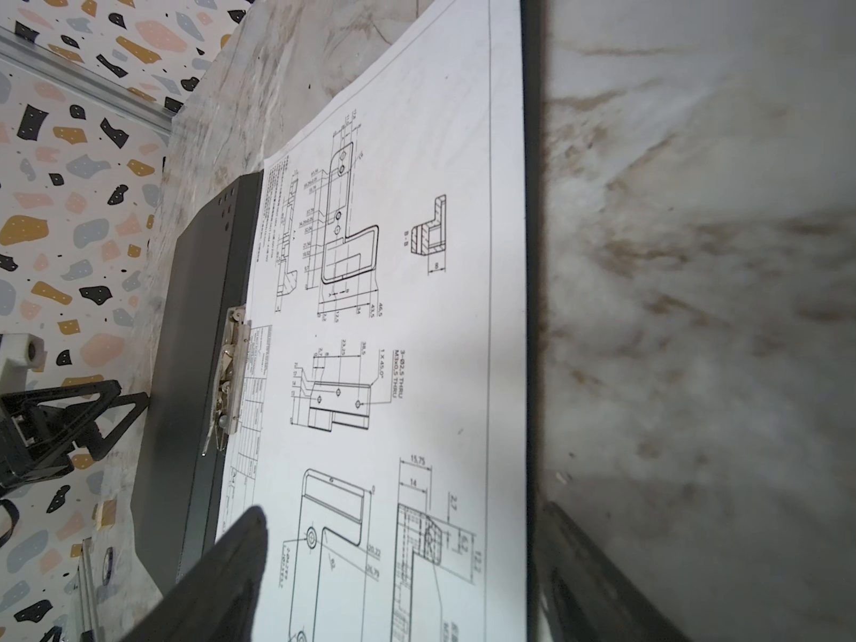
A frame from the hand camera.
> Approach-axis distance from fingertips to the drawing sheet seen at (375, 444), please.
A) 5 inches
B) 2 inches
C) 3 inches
B)
